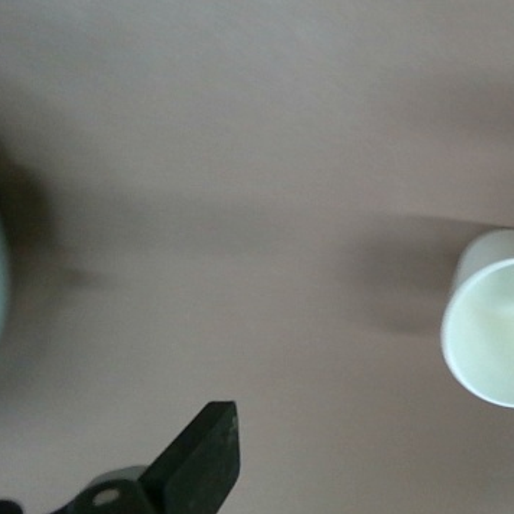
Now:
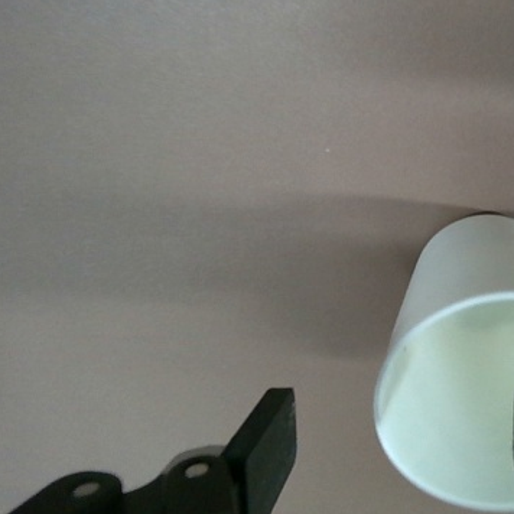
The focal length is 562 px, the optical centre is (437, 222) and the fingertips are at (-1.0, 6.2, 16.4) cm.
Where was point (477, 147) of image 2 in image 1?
[500, 184]
